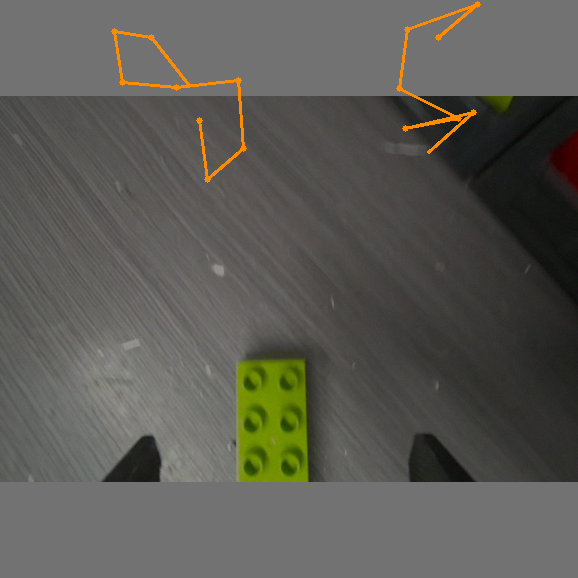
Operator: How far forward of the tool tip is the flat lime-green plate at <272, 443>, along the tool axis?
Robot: about 4.8 centimeters
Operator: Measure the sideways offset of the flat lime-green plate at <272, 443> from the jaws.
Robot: 0.6 centimeters left
